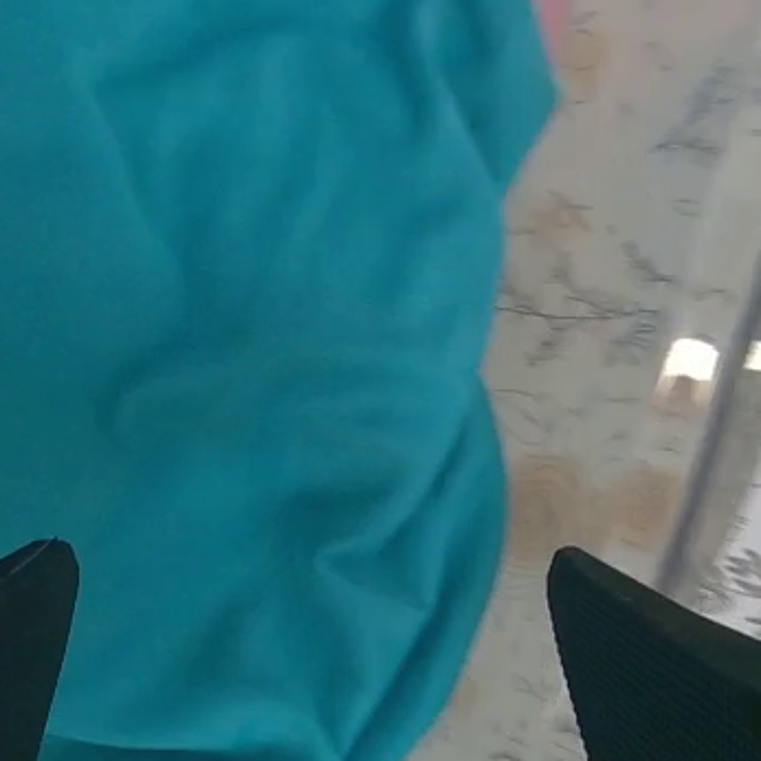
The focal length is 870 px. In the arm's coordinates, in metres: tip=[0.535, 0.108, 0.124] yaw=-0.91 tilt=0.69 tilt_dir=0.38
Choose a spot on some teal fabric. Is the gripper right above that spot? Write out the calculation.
Teal fabric: pixel (113, 210)
Spot straight below the gripper: (253, 485)
Offset right in the picture ~ -0.030 m
Offset up in the picture ~ 0.063 m
Picture right, in the arm's axes = (cos(yaw), sin(yaw)) = (cos(-0.91), sin(-0.91)) = (0.614, -0.790)
Picture up, in the arm's axes = (-sin(yaw), cos(yaw)) = (0.790, 0.614)
Move = offset right * picture right + offset up * picture up = -0.030 * (0.614, -0.790) + 0.063 * (0.790, 0.614) = (0.031, 0.062) m
Target = tip + move = (0.535, 0.108) + (0.031, 0.062) = (0.566, 0.170) m
Length of the move = sqrt(0.031**2 + 0.062**2) = 0.069 m
Lined up (within 0.02 m)? 0.069 >= 0.02, so no
